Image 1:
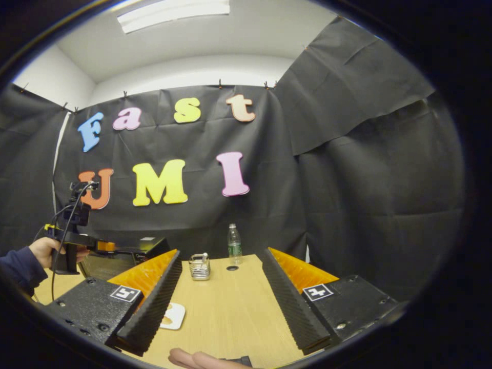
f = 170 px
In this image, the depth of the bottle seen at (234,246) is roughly 28.8 inches.
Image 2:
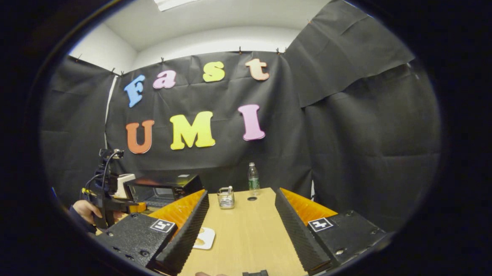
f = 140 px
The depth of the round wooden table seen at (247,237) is 13.5 inches.
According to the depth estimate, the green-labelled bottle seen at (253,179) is 30.0 inches from the camera.
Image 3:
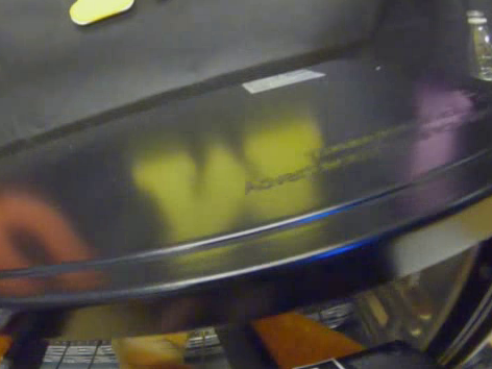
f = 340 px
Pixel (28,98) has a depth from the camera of 18.3 inches.
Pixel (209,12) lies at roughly 19.3 inches from the camera.
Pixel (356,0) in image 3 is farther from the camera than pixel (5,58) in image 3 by 3.5 inches.
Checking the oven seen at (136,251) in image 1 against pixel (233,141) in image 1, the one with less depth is the oven seen at (136,251) in image 1.
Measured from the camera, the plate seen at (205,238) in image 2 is 12.7 inches away.
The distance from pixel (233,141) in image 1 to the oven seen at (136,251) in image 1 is 36.9 inches.
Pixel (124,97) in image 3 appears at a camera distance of 19.9 inches.
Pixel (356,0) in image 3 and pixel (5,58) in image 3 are 25.8 inches apart.
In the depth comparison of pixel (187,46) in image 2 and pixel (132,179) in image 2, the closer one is pixel (132,179) in image 2.
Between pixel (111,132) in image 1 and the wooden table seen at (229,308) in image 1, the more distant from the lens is pixel (111,132) in image 1.
